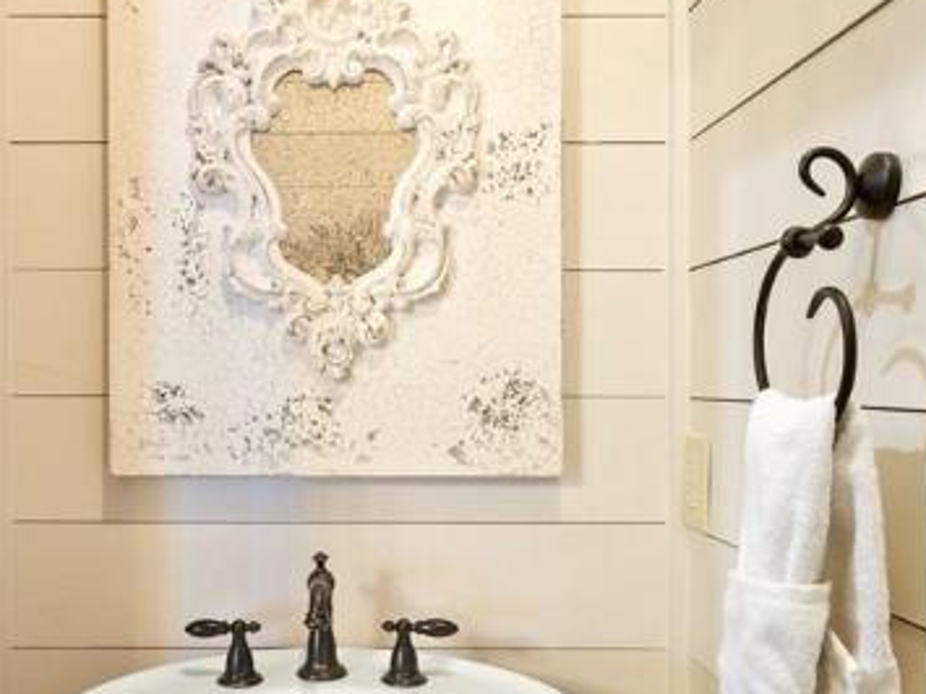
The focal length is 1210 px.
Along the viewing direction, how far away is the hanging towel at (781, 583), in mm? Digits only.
1100
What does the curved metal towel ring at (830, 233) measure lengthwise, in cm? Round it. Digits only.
24
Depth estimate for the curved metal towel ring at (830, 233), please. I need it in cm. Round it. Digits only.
115
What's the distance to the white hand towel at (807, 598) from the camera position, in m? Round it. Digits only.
1.08
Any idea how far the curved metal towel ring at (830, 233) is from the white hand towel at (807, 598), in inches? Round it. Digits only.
14
